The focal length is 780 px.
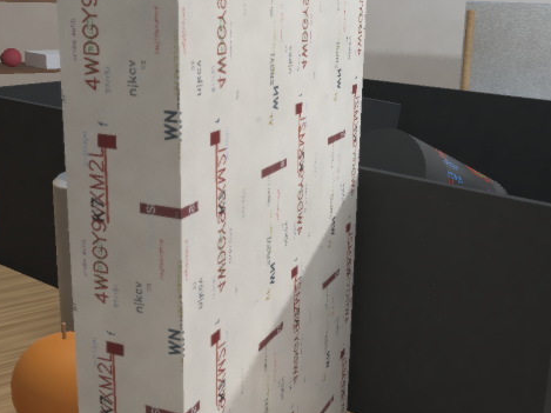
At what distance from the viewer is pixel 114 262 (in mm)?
306

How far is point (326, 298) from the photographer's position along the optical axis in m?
0.45

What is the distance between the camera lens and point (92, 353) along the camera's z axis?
1.058 feet

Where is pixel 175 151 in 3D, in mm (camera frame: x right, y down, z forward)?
(-36, -20, 282)

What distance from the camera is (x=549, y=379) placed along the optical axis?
43.5cm

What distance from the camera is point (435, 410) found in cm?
48.6

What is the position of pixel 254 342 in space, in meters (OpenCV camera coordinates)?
(-0.010, 0.064, 0.366)

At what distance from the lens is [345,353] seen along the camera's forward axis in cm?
50.6

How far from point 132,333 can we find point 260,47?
0.13 m

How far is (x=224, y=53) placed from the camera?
0.990 feet

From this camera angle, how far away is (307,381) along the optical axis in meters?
0.44

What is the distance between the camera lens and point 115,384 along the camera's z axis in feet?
1.05

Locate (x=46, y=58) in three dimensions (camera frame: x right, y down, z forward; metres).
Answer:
(-0.684, -0.443, 2.354)
